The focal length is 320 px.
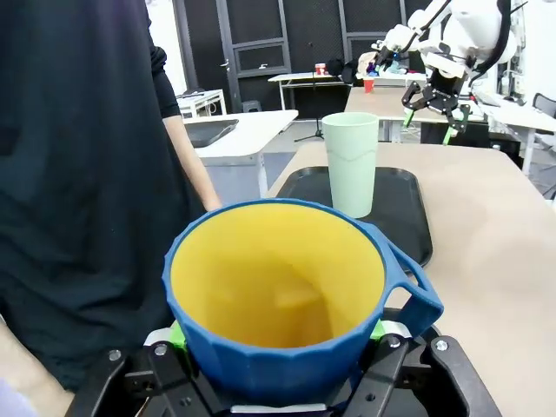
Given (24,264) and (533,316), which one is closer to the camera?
(24,264)

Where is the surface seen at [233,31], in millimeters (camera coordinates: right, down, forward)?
(-699, -2873, 4371)

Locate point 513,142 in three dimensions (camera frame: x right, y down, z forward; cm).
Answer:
(201.6, -60.4, 210.1)

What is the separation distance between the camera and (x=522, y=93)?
11.105ft

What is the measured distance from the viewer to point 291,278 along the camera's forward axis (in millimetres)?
145

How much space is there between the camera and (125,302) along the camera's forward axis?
1.070 feet

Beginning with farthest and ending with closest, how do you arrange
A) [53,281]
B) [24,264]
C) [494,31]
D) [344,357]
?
[494,31], [53,281], [24,264], [344,357]

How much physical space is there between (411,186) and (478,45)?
0.343m

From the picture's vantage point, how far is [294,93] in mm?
4212

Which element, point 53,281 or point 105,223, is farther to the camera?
point 105,223

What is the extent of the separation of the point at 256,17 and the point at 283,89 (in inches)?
51.61

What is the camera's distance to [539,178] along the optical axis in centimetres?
225.4

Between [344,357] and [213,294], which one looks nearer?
[344,357]

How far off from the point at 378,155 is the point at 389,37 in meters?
1.423

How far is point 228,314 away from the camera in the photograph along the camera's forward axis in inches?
5.59

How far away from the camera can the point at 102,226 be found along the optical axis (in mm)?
303

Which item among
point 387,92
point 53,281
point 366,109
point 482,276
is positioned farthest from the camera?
point 387,92

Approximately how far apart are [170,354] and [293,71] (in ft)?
15.938

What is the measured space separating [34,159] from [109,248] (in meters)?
0.132

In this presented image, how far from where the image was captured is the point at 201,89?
15.786ft

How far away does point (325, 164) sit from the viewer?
711 millimetres

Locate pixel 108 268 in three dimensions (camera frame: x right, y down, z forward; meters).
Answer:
(-0.188, 0.060, 0.311)

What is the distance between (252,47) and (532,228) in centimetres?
484.1
